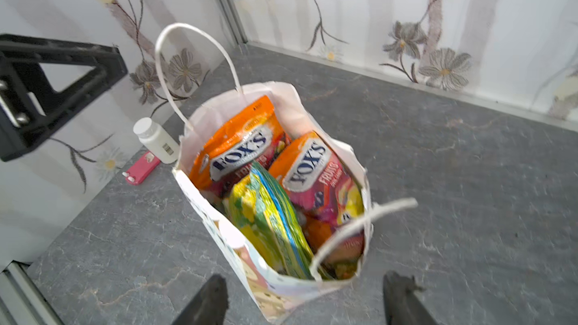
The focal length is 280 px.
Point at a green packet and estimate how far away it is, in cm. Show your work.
Pixel: (257, 204)
Opposite edges: (238, 182), (309, 266)
Span in the image = √((309 − 238)² + (266 − 182)²) = 110 px
Physical span ≈ 10.2 cm
Depth = focal length × physical span ÷ span in the image = 280 × 10.2 ÷ 110 = 26.0 cm
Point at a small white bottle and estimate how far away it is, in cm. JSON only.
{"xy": [160, 143], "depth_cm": 58.0}
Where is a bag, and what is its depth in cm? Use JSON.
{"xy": [217, 109], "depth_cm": 34.1}
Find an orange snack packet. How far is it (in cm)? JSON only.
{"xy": [252, 136], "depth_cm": 32.9}
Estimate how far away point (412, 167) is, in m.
0.515
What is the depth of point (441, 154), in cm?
52.0
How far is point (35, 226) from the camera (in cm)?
56.9
